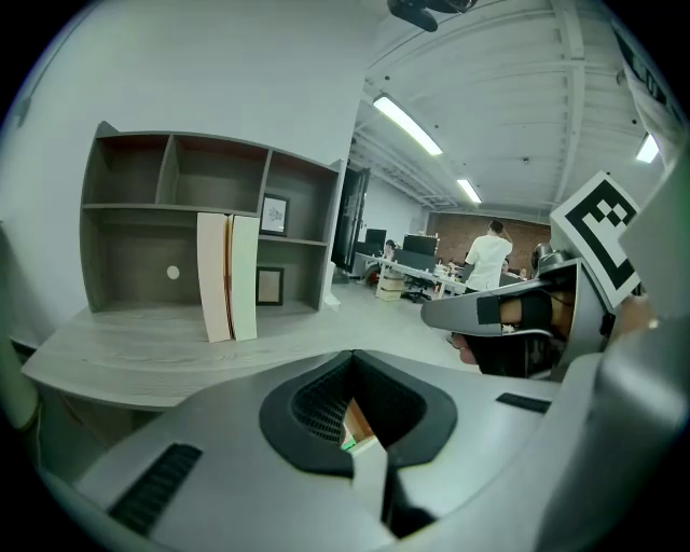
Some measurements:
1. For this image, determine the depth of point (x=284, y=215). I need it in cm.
Around 58 centimetres.
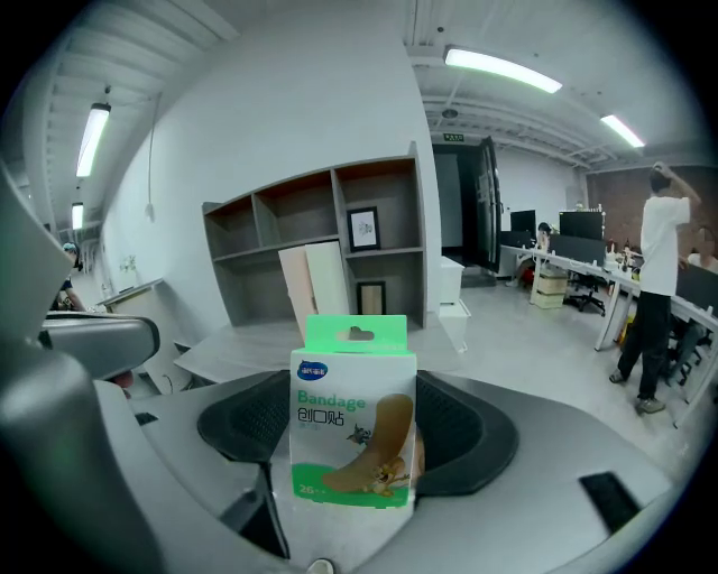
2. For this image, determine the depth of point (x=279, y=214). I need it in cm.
Around 64 centimetres.
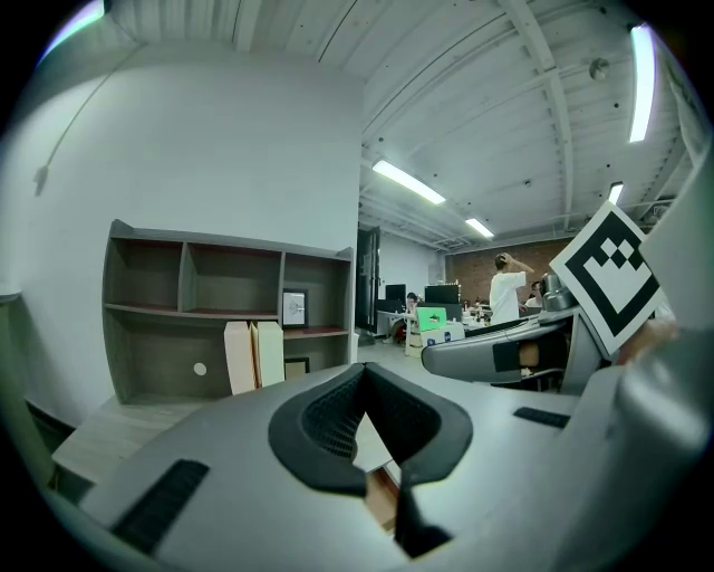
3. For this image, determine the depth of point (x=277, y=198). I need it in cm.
Around 60 centimetres.
